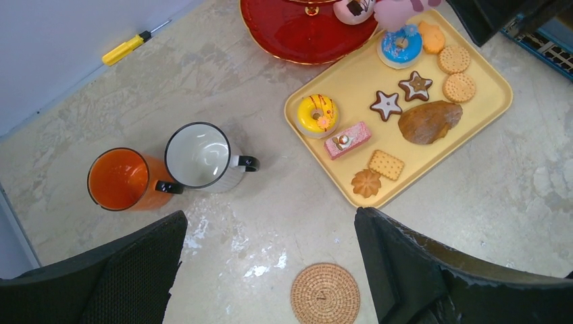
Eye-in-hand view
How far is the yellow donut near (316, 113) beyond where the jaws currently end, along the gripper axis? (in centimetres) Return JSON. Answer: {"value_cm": 27.1}
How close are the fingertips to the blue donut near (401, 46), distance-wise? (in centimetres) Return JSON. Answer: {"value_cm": 40.7}
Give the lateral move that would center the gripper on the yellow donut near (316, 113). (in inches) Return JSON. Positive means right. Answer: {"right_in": 1.8}
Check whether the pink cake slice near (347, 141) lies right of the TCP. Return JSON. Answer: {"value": true}
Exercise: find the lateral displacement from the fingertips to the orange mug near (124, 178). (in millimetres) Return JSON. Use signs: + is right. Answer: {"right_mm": -253}
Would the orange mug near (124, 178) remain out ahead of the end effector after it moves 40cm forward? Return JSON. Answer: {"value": false}
